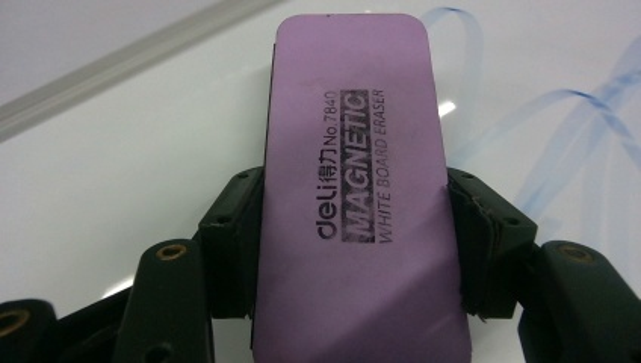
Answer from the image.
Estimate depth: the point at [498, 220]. Somewhere near 65 millimetres.
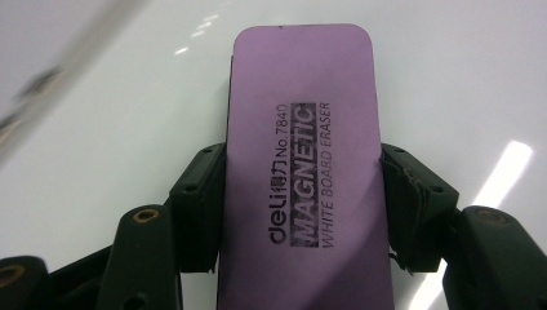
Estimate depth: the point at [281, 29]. Somewhere near 95 millimetres.
